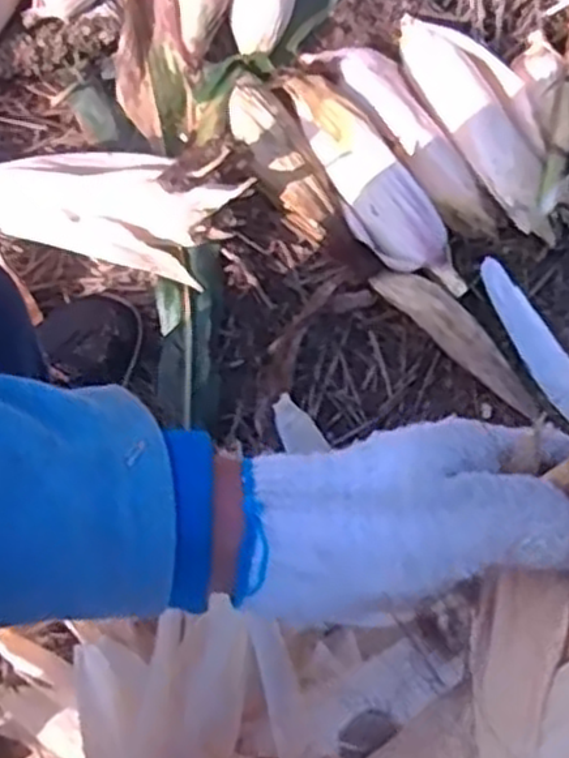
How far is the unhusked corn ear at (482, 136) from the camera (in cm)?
85.7
